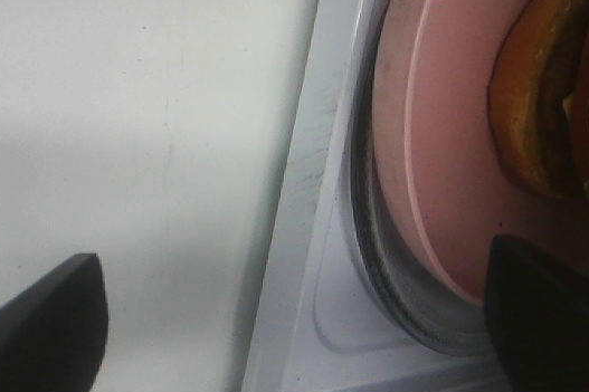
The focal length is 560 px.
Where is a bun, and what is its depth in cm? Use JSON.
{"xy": [539, 57], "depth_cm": 24.0}
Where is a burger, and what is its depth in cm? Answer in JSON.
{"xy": [567, 86], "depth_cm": 23.1}
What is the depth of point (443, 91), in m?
0.25
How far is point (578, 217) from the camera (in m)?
0.30
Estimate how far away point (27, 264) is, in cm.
21.3
